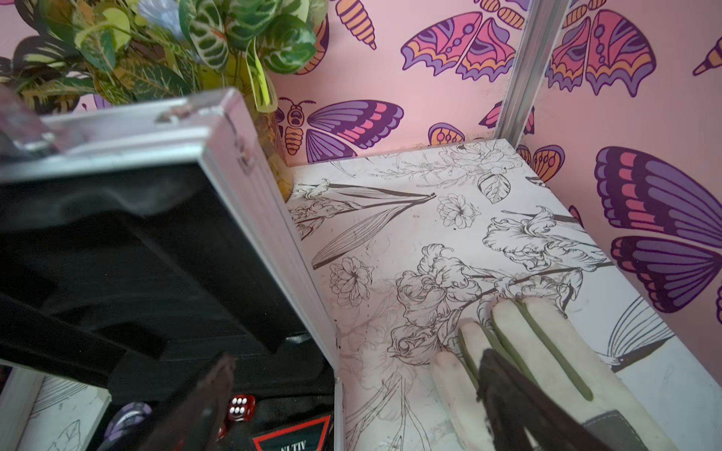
The pale glove located at x=548, y=352 is located 8.7 in from the end effector's fingertips.
